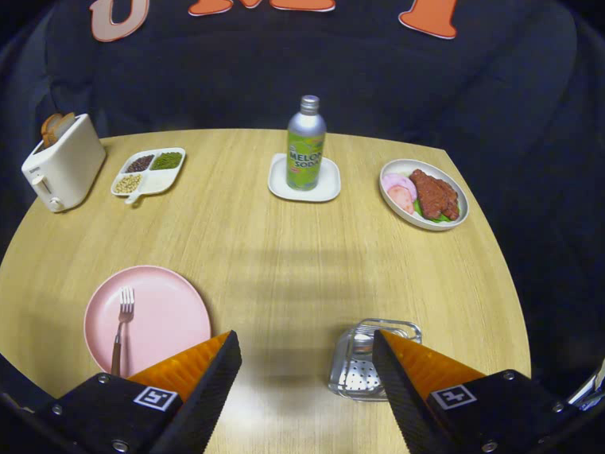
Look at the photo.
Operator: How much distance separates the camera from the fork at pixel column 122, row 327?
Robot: Looks like 11 inches.
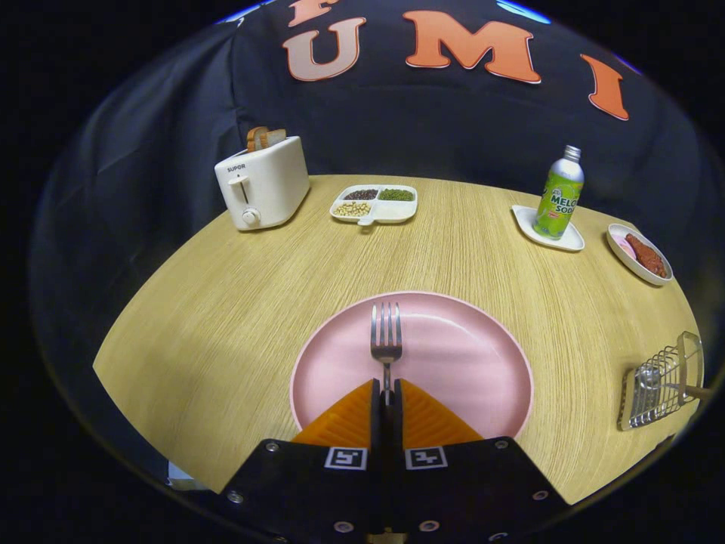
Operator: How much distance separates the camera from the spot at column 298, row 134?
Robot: Looks like 28 inches.
